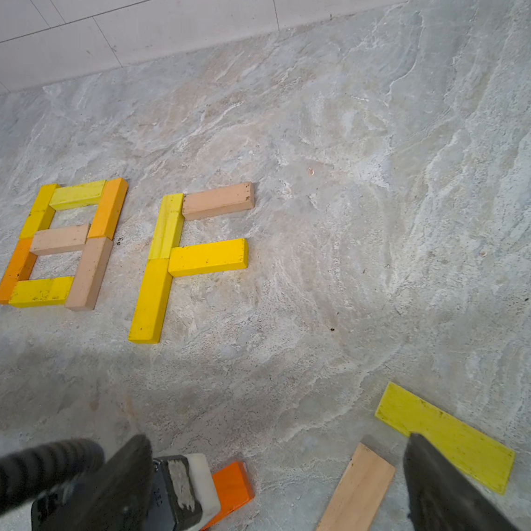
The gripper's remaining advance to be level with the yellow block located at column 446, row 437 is 9.2 centimetres.
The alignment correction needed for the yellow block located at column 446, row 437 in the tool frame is 12.6 centimetres to the right and 11.7 centimetres down.
